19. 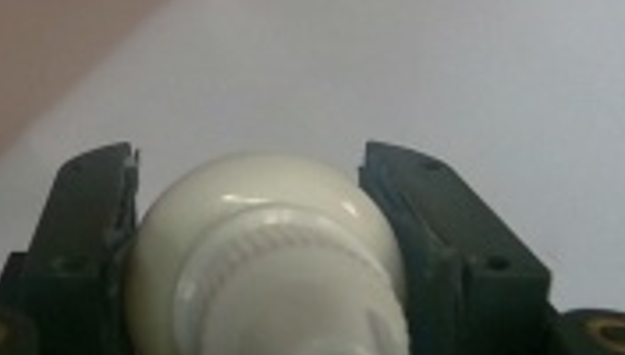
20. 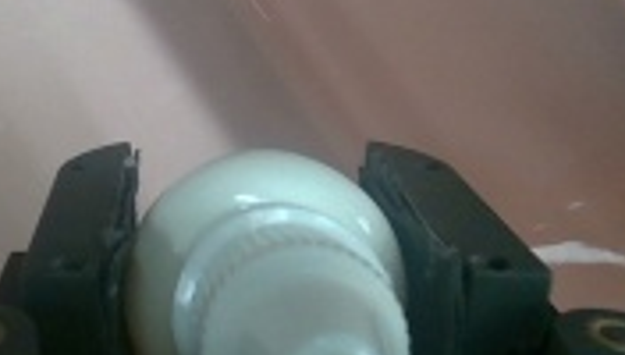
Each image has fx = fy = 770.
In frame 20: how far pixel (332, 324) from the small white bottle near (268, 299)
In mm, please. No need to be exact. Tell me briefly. 7 mm or so.
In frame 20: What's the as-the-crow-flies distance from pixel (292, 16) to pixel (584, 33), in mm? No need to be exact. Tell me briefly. About 118 mm, straight-line.
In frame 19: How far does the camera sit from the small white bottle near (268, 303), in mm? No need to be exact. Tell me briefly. Depth: 73 mm.
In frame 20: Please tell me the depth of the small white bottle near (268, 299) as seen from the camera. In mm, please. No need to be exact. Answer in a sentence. The camera is 73 mm from the small white bottle near (268, 299).
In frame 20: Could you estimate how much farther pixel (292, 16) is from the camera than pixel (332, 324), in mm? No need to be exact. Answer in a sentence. The gap is 145 mm.
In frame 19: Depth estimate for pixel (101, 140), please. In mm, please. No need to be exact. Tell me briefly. Approximately 234 mm.
